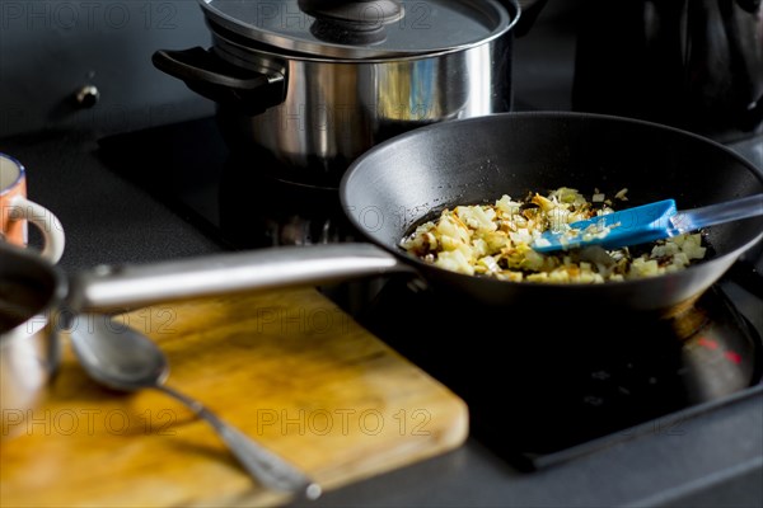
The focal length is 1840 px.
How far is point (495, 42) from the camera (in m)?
1.22
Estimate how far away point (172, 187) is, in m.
1.27
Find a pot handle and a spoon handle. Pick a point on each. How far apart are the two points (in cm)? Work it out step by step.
Pot handle: at (228, 276), depth ~ 95.2 cm
Spoon handle: at (253, 454), depth ~ 93.9 cm
Difference across the image ~ 9.2 cm
Depth difference = 95.2 - 93.9 = 1.3 cm
Distance = sqrt(difference across the image**2 + depth difference**2) = sqrt(9.2**2 + 1.3**2) = 9.3 cm
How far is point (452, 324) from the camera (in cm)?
107.9
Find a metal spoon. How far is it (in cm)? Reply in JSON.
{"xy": [151, 372], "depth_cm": 99.2}
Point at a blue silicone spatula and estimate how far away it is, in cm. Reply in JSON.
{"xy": [647, 225], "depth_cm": 110.6}
